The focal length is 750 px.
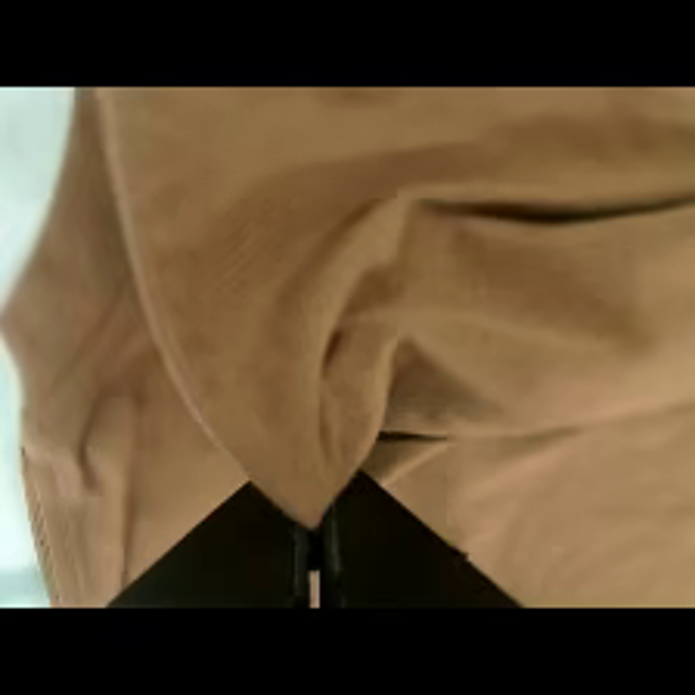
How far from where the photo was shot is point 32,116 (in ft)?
0.55

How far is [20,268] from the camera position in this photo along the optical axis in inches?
7.12

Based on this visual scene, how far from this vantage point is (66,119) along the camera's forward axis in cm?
16.5

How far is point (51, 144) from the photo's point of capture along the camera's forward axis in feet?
0.55

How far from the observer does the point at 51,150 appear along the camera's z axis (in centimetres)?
16.9

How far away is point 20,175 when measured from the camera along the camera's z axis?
17.2 centimetres
